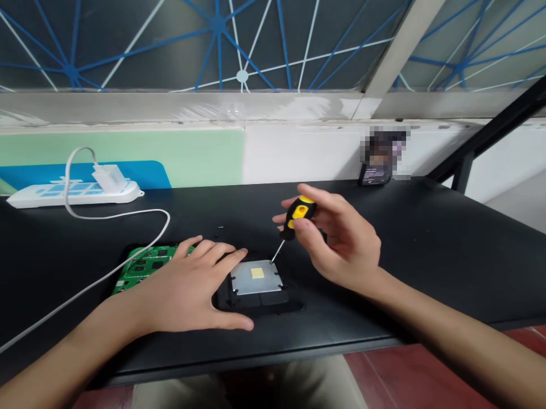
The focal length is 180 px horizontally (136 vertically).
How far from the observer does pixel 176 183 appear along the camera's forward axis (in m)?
0.410

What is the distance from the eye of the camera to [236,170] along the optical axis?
1.395 feet

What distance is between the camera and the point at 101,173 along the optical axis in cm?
27.4

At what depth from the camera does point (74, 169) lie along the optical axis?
32.3 cm

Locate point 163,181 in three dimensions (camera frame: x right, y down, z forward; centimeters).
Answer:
(-26.8, -7.5, 39.6)

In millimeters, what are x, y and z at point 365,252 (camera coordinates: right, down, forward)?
(73, 52, 170)

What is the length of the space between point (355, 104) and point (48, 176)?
2.354ft

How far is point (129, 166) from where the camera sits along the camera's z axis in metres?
0.344

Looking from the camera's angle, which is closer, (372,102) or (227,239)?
(227,239)

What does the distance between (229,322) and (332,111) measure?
0.540 metres

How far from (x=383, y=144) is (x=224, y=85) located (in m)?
0.372

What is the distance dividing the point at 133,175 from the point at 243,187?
0.265 m

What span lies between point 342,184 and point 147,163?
49.2 cm

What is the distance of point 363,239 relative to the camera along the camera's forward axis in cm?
16.6

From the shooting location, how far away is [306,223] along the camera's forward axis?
0.564 feet

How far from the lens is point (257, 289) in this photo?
0.232 m

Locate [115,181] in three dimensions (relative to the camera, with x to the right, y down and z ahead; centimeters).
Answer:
(-31.1, -6.1, 29.9)

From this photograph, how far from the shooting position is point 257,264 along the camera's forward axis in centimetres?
26.1

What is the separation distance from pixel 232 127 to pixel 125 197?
29.4 centimetres
